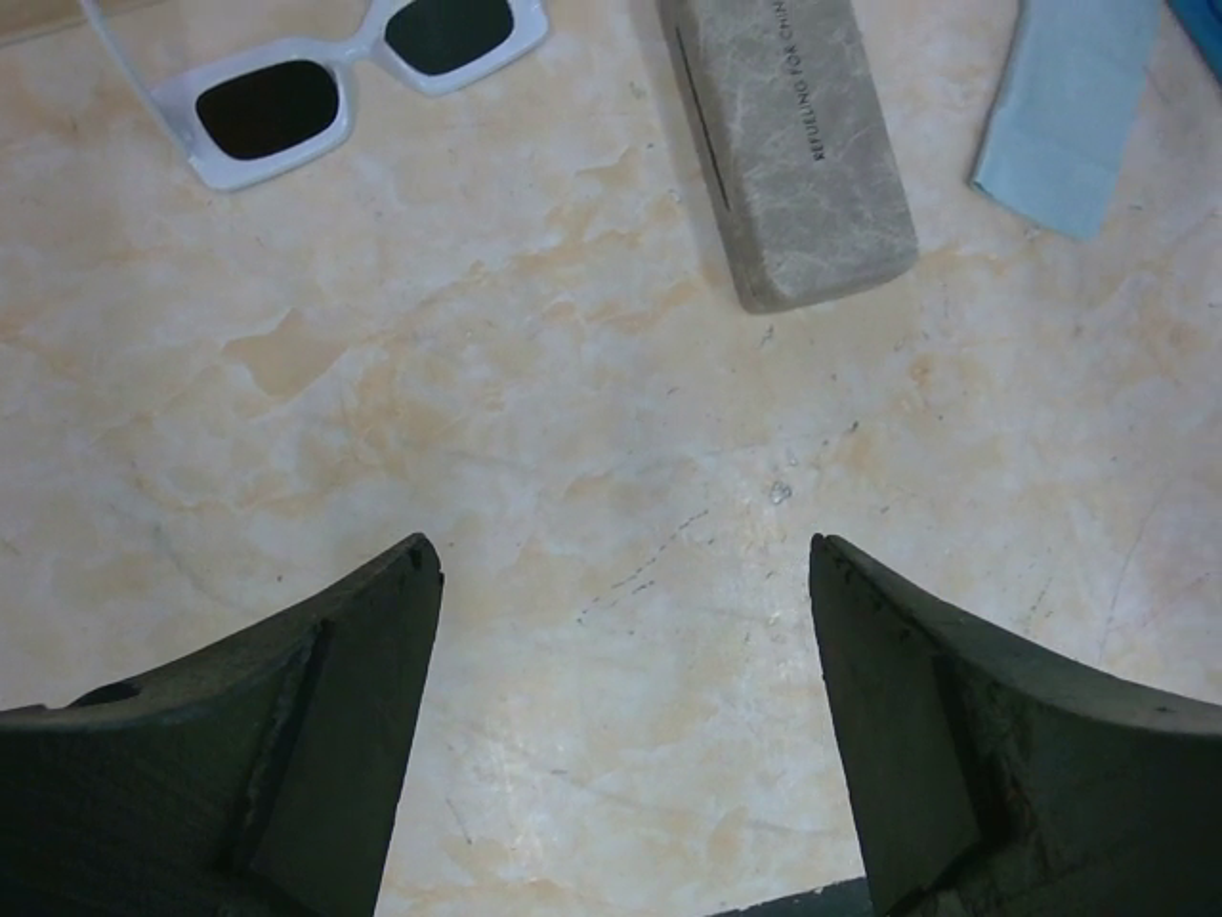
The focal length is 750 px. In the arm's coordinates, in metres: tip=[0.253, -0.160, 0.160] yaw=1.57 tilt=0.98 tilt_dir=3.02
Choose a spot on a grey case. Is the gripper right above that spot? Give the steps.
Grey case: pixel (774, 71)
Where the gripper would land: (565, 546)
Gap right in the picture ≈ 0.075 m
Gap up in the picture ≈ 0.178 m
Picture right, in the arm's axes = (cos(yaw), sin(yaw)) = (cos(1.57), sin(1.57)) = (0.001, 1.000)
Picture up, in the arm's axes = (-sin(yaw), cos(yaw)) = (-1.000, 0.001)
Move = gap right × picture right + gap up × picture up = 0.075 × (0.001, 1.000) + 0.178 × (-1.000, 0.001) = (-0.178, 0.075) m
New position = tip + move = (0.253, -0.160) + (-0.178, 0.075) = (0.075, -0.085) m
Length of the move = √((-0.178)² + 0.075²) = 0.193 m
Lined up (within 0.02 m)? 0.193 ≥ 0.02, so no
